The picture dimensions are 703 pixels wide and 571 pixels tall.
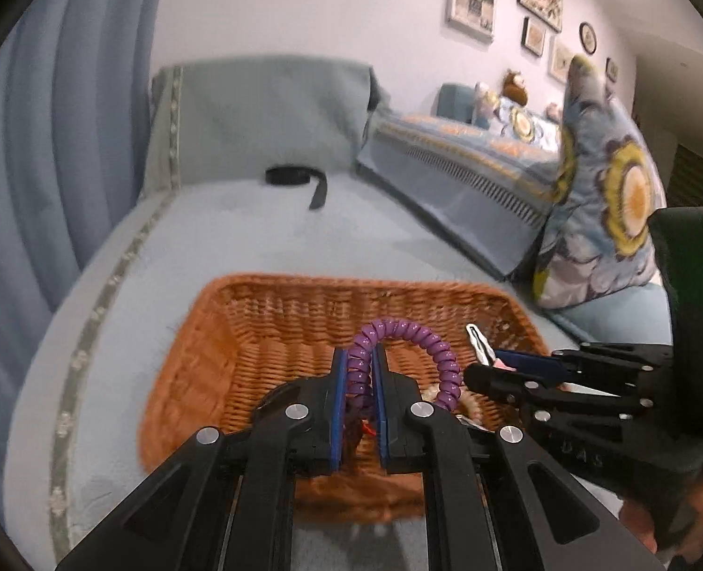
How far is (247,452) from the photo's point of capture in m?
0.062

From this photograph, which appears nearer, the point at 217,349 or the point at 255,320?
the point at 217,349

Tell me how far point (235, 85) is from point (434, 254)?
2.702 feet

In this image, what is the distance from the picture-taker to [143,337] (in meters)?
0.254

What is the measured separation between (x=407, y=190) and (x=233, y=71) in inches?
27.74

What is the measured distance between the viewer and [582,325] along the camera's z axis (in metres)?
0.316

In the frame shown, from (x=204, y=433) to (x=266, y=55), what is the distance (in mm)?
1061

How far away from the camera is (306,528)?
0.135m

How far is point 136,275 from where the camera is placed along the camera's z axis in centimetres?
35.0

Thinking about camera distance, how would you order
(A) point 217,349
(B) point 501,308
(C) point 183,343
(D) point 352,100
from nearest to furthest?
(C) point 183,343 → (A) point 217,349 → (B) point 501,308 → (D) point 352,100

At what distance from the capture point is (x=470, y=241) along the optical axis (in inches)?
19.35

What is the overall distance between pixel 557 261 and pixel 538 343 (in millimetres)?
195

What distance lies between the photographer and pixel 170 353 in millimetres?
167

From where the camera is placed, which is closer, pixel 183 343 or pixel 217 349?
pixel 183 343

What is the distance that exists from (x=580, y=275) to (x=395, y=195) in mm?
547

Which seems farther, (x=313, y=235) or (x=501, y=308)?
(x=313, y=235)

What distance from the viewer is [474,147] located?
526 millimetres

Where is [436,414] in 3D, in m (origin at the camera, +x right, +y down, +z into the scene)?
(0.024, 0.037, 0.074)

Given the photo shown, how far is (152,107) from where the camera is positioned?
67.6 centimetres

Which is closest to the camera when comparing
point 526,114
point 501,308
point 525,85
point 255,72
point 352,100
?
point 501,308

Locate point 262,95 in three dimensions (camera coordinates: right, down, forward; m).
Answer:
(-0.294, -0.617, 0.758)

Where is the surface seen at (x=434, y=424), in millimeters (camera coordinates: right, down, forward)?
(23, 38, 70)

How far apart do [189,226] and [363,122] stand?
71.1cm
